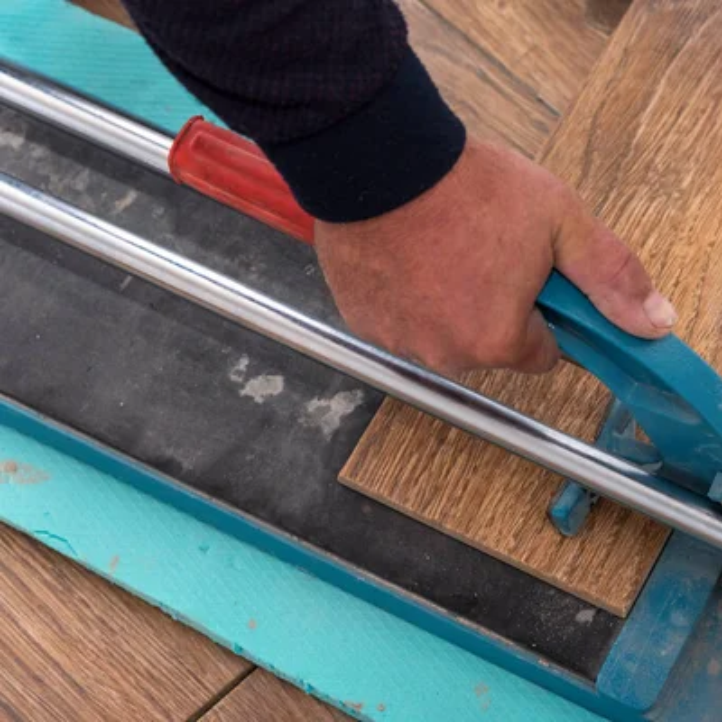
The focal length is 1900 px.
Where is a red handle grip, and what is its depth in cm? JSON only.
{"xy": [237, 177], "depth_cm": 62.5}
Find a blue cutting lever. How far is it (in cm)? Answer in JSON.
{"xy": [675, 401], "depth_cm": 60.1}
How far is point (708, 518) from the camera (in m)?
0.624
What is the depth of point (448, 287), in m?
0.567
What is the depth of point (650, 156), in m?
0.722
